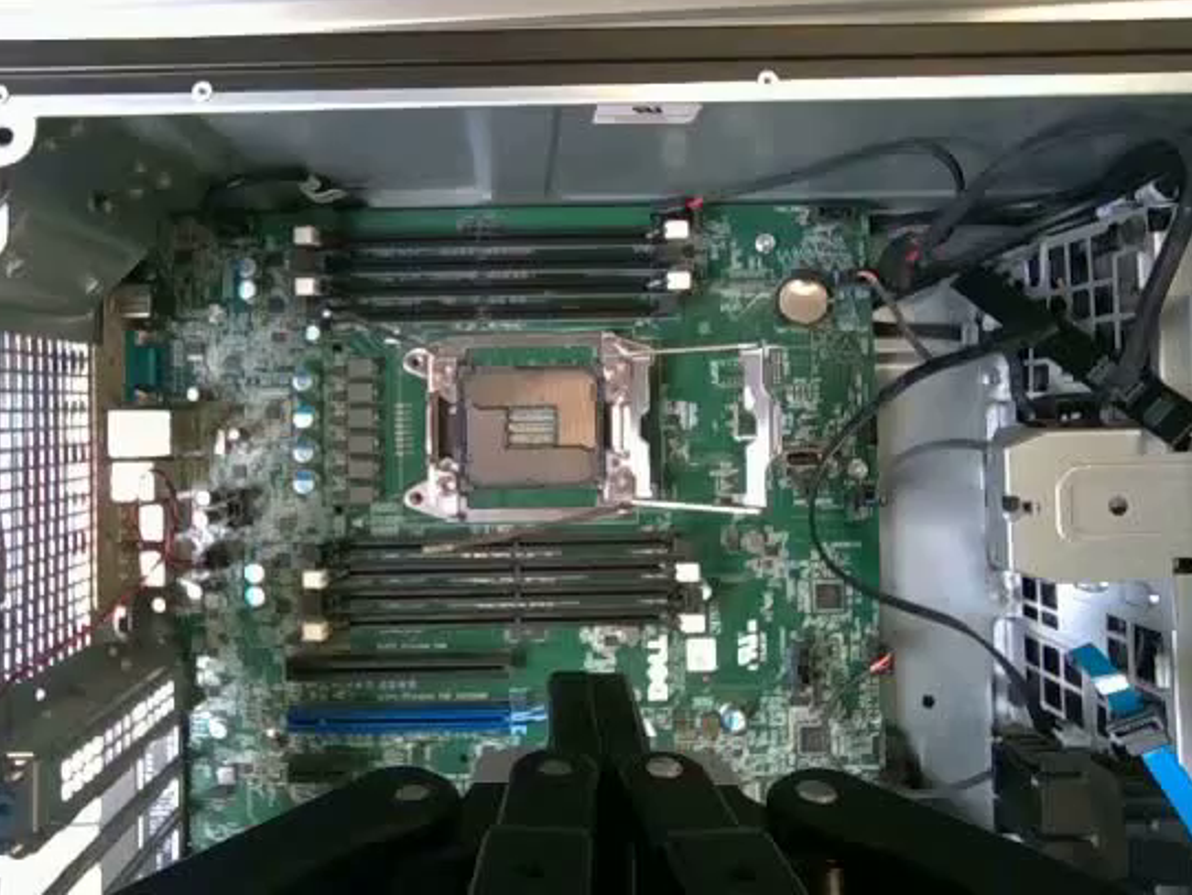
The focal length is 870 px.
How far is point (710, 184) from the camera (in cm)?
33.0
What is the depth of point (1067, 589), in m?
0.331
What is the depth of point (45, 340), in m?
0.292
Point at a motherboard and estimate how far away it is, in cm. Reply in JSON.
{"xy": [494, 448], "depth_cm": 35.7}
